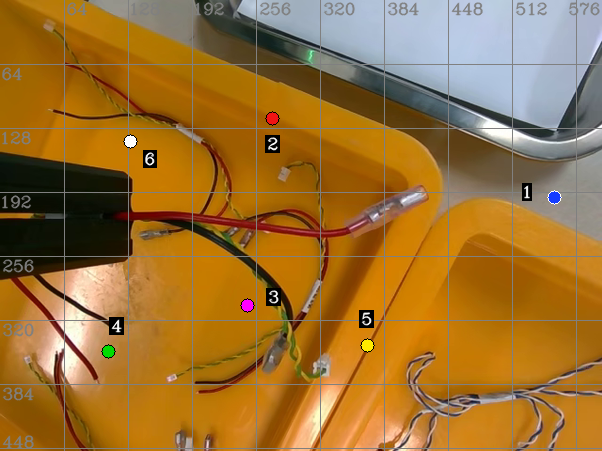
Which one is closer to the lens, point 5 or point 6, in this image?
Point 5
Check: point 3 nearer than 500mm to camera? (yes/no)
Yes
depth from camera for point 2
About 184mm
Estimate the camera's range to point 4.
About 279mm
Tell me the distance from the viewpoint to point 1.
About 210mm
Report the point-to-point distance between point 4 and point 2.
About 222mm
